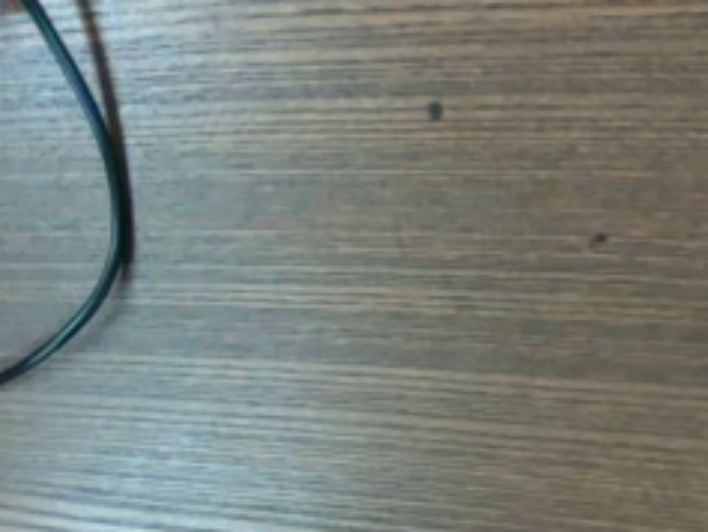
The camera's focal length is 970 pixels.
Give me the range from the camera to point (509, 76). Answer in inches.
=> Estimated at 8.3 inches.
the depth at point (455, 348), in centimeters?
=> Roughly 23.1 centimeters from the viewpoint.
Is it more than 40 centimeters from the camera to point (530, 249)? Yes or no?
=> no
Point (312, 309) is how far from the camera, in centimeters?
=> 23.8 centimeters.
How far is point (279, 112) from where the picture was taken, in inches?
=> The depth is 8.9 inches.
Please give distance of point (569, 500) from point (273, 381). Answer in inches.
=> About 3.1 inches, straight-line.
